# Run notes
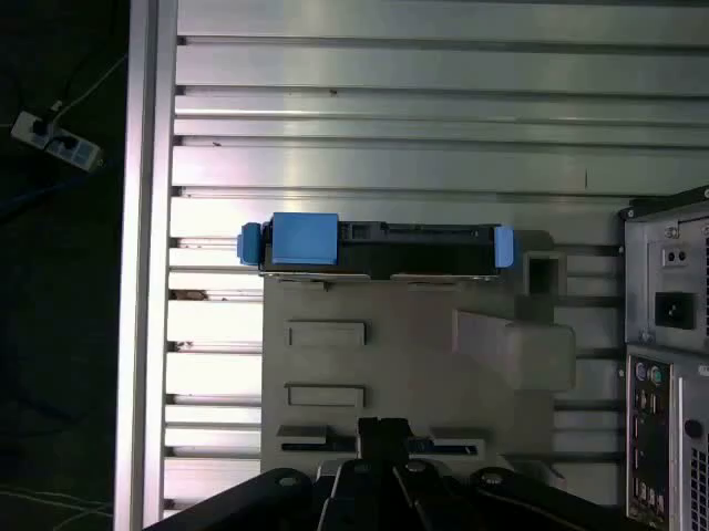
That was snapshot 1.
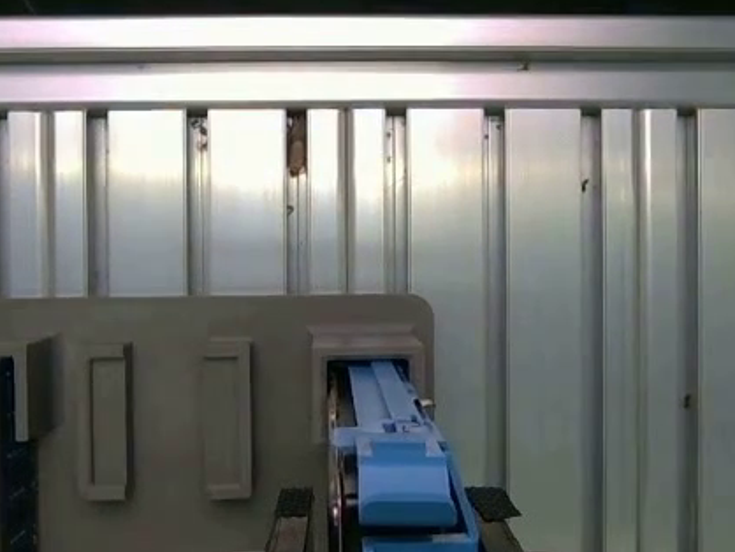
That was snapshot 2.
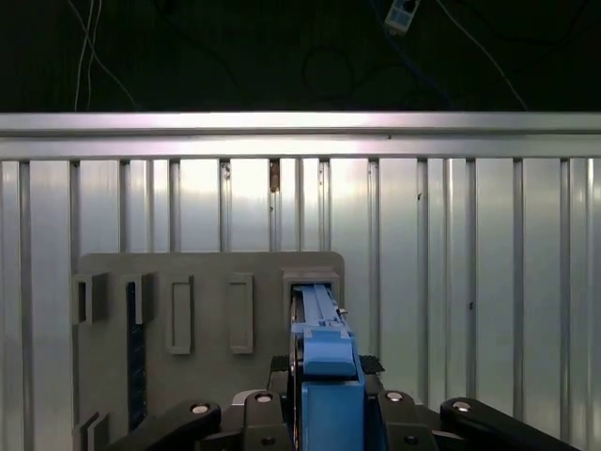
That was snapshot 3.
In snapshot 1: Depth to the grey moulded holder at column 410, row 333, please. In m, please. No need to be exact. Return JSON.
{"value_m": 0.33}
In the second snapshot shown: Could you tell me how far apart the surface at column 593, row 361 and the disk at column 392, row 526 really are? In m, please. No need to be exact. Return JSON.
{"value_m": 0.19}
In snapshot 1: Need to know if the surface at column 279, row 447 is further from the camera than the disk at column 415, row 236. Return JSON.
{"value": true}
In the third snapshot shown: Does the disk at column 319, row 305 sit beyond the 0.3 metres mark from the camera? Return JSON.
{"value": false}
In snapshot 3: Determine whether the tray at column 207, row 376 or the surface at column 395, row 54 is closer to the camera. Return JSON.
{"value": "tray at column 207, row 376"}
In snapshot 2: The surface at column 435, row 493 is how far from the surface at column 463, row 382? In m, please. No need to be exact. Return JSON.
{"value_m": 0.16}
